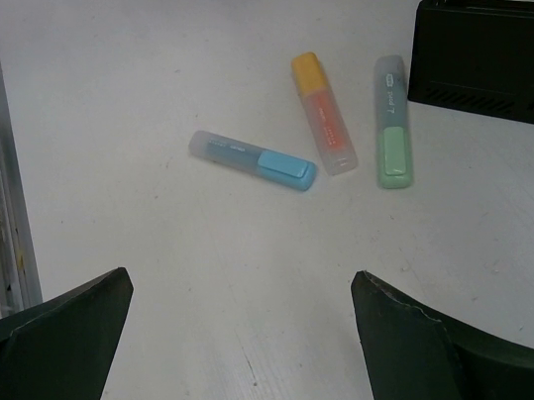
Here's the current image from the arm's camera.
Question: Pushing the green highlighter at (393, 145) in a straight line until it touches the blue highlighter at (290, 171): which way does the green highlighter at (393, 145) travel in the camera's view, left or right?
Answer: left

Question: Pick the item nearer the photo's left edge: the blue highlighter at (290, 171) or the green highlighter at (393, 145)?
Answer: the blue highlighter

